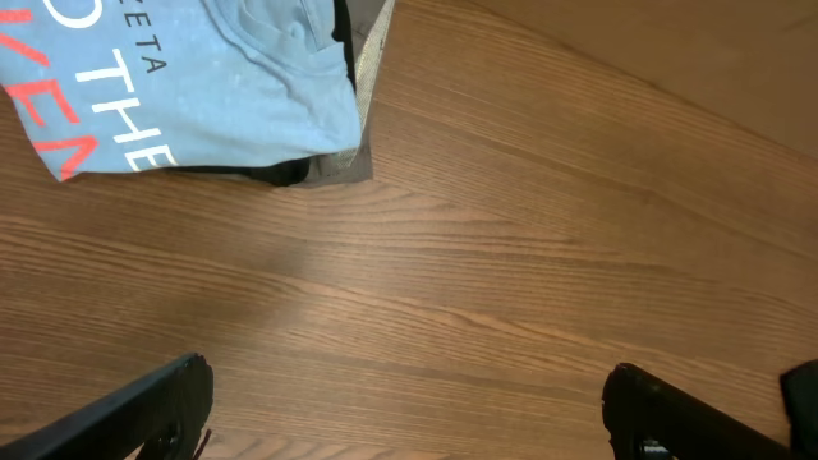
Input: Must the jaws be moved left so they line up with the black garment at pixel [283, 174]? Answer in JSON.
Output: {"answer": true}
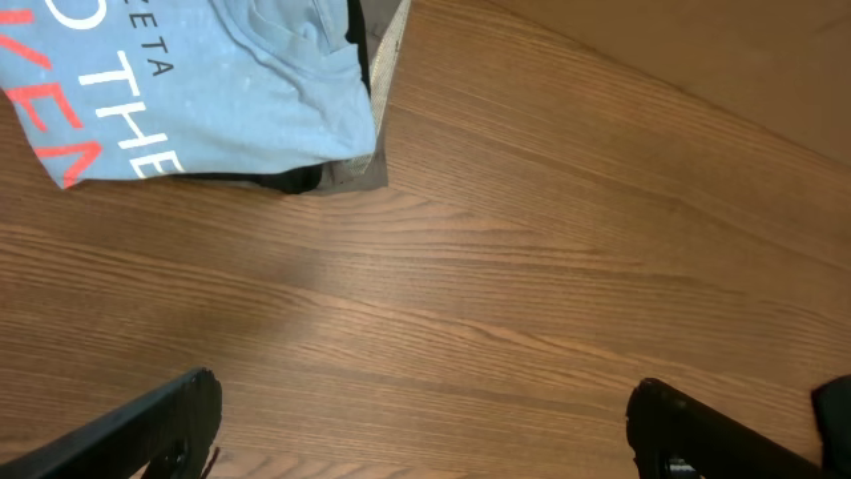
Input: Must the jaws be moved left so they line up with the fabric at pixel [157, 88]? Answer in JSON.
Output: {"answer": true}
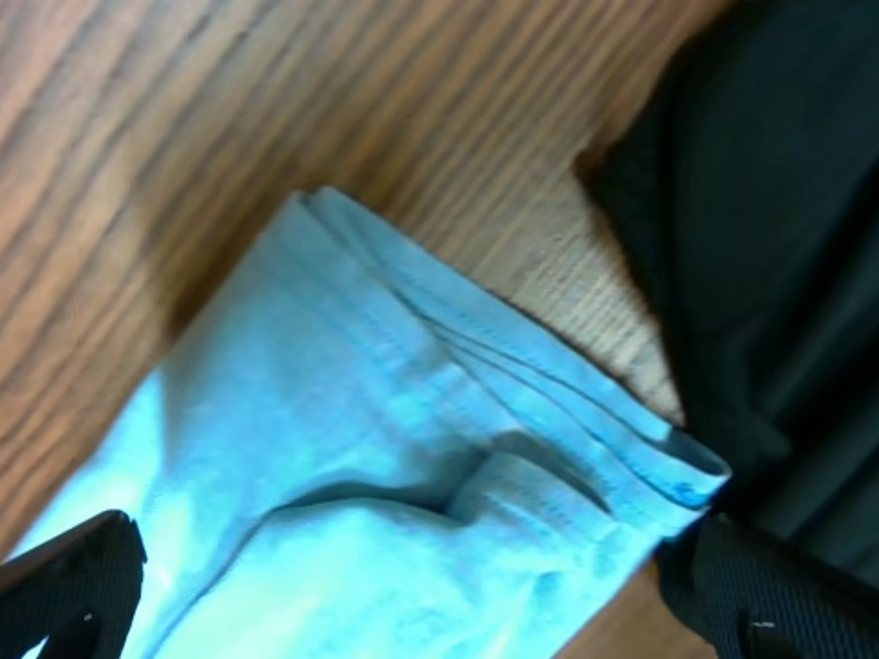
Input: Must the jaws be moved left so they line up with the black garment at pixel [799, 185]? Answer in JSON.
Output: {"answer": false}
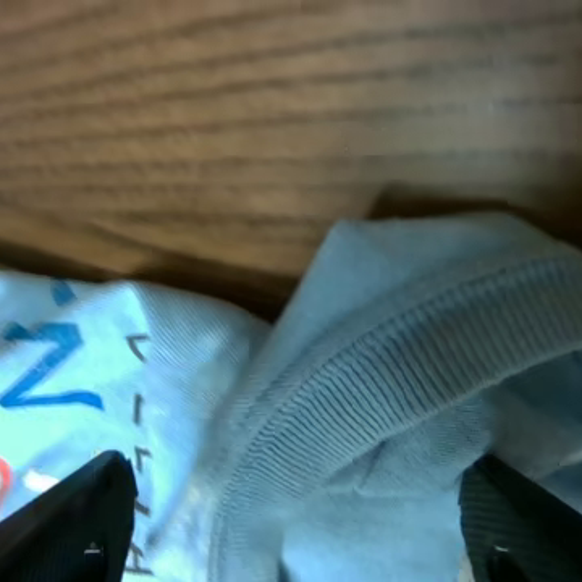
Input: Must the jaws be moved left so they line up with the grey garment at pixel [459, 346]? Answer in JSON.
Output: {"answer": false}
